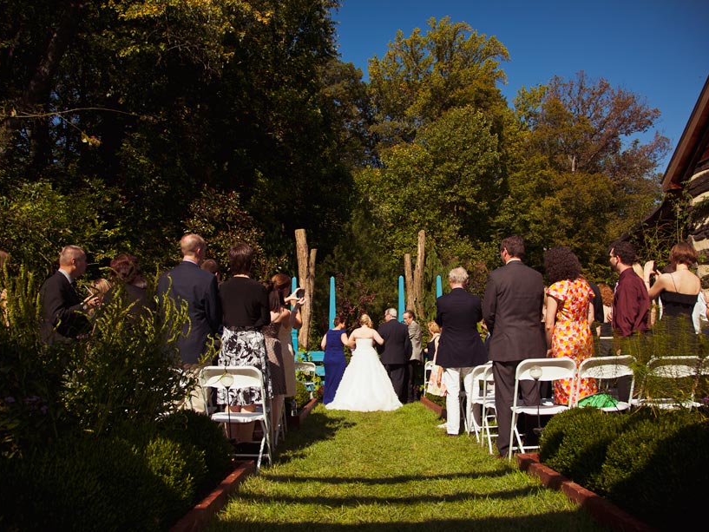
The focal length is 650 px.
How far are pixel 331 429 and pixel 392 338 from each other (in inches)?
170

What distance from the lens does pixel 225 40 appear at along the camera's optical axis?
1864 cm

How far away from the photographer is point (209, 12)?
49.4ft

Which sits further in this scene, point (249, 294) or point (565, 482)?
point (249, 294)

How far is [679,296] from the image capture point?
647 centimetres

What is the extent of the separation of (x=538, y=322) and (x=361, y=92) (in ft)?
120

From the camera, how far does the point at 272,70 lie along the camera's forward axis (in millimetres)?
20658

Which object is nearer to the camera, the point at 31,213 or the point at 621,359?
the point at 621,359

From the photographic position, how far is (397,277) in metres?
26.6

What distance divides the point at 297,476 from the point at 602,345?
3.85 metres

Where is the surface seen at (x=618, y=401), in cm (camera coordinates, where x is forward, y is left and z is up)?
(553, -228, -117)

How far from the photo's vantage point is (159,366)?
456 centimetres

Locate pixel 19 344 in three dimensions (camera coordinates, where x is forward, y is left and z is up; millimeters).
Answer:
(3528, 1799, -420)

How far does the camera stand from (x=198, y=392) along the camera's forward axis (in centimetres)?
591

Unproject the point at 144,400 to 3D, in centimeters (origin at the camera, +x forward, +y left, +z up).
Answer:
(443, 142, -91)

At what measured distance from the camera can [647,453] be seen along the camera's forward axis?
11.9ft

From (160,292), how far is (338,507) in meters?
2.71

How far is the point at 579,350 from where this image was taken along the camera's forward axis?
20.5ft

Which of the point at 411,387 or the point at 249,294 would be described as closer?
the point at 249,294

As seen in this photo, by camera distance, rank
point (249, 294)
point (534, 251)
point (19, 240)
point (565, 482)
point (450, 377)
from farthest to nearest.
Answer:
point (534, 251), point (19, 240), point (450, 377), point (249, 294), point (565, 482)

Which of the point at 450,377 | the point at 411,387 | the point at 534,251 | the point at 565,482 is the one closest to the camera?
the point at 565,482

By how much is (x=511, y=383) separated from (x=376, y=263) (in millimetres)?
17398

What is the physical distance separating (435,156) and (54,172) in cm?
1999
